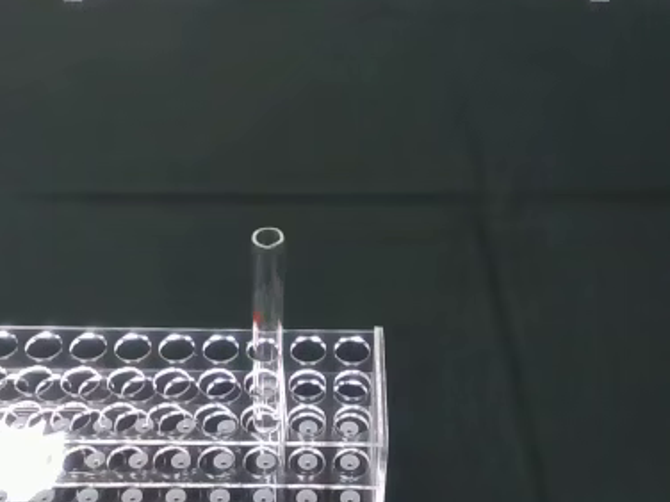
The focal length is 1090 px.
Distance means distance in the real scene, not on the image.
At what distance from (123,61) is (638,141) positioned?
17.30 inches

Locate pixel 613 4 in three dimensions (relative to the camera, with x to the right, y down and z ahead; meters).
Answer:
(0.266, -0.237, 1.045)

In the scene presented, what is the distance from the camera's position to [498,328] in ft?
2.337

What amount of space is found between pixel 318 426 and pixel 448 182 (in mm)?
288

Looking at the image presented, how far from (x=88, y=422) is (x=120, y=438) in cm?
2.0

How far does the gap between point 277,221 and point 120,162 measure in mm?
140

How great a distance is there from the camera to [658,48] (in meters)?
0.988

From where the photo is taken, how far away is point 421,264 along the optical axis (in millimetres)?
758

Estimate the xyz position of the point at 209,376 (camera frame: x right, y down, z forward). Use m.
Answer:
(-0.070, 0.070, 0.605)

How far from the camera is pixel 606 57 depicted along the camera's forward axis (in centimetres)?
97.2

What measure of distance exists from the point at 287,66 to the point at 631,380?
0.423 metres

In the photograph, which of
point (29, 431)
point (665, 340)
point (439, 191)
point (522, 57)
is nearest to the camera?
point (29, 431)

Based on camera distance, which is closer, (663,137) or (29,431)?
(29,431)

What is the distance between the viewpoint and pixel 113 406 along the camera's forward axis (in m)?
0.592

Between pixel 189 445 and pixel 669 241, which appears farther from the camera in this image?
pixel 669 241

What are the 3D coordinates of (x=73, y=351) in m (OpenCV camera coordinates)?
(-0.144, 0.056, 0.602)

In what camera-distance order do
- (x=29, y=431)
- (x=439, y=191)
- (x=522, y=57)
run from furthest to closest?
(x=522, y=57) → (x=439, y=191) → (x=29, y=431)

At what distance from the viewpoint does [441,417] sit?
654 mm

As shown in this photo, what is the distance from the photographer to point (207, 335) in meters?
0.610

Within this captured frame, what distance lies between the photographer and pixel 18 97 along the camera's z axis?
35.35 inches

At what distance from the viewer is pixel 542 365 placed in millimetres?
688

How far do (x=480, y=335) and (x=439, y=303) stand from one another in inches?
1.50

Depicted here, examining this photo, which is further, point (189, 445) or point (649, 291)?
point (649, 291)
